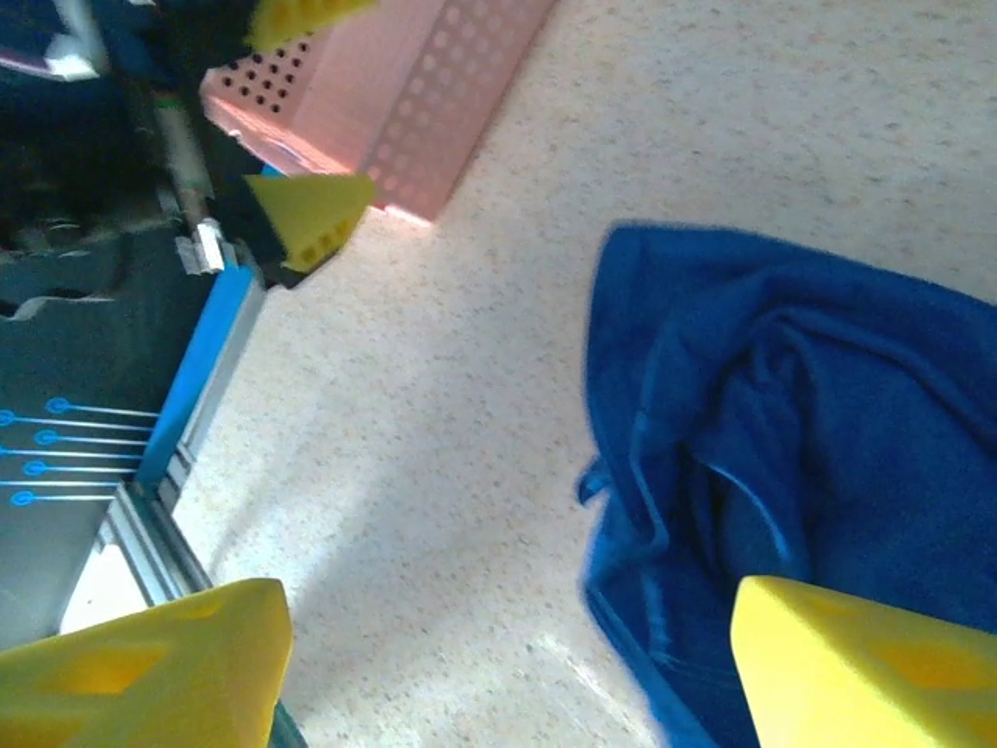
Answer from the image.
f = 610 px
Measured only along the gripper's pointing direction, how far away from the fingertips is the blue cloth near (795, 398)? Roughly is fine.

Approx. 7 in

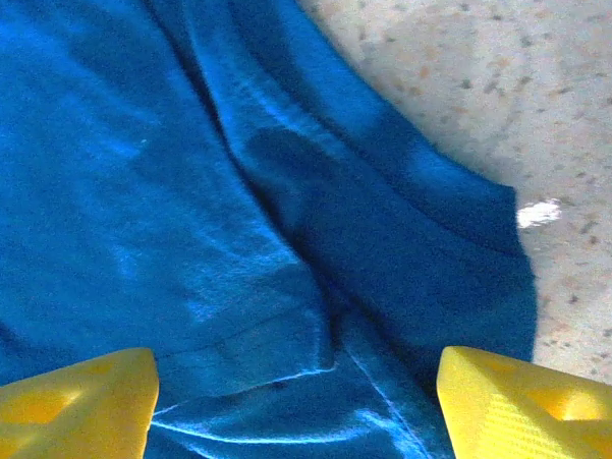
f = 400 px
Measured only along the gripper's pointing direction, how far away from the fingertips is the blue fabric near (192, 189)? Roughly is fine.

Approx. 2 in

